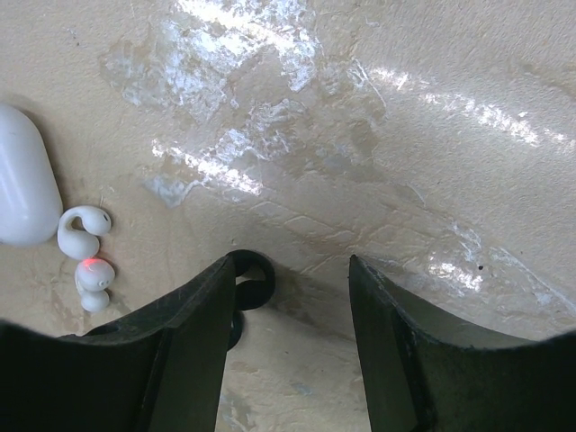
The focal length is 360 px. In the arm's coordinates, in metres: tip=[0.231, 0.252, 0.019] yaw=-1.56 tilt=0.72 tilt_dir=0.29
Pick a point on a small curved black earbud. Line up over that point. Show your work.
Small curved black earbud: pixel (258, 292)
Where the gripper would land: (296, 258)
Offset right in the picture ≈ -0.017 m
Offset up in the picture ≈ -0.017 m
Picture right, in the arm's axes = (cos(yaw), sin(yaw)) = (cos(-1.56), sin(-1.56)) = (0.011, -1.000)
Picture up, in the arm's axes = (-sin(yaw), cos(yaw)) = (1.000, 0.011)
Move = offset right · picture right + offset up · picture up = -0.017 · (0.011, -1.000) + (-0.017) · (1.000, 0.011) = (-0.017, 0.017) m
New position = tip + move = (0.231, 0.252) + (-0.017, 0.017) = (0.214, 0.269) m
Distance to move = √((-0.017)² + 0.017²) = 0.024 m
Lined up before moving (within 0.02 m)? 0.024 ≥ 0.02, so no
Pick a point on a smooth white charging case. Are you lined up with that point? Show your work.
Smooth white charging case: pixel (20, 180)
Where the gripper would land: (296, 258)
Offset right in the picture ≈ -0.122 m
Offset up in the picture ≈ 0.034 m
Picture right, in the arm's axes = (cos(yaw), sin(yaw)) = (cos(-1.56), sin(-1.56)) = (0.011, -1.000)
Picture up, in the arm's axes = (-sin(yaw), cos(yaw)) = (1.000, 0.011)
Move = offset right · picture right + offset up · picture up = -0.122 · (0.011, -1.000) + 0.034 · (1.000, 0.011) = (0.033, 0.122) m
New position = tip + move = (0.231, 0.252) + (0.033, 0.122) = (0.264, 0.374) m
Distance to move = √(0.033² + 0.122²) = 0.126 m
Lined up (within 0.02 m)? 0.126 ≥ 0.02, so no
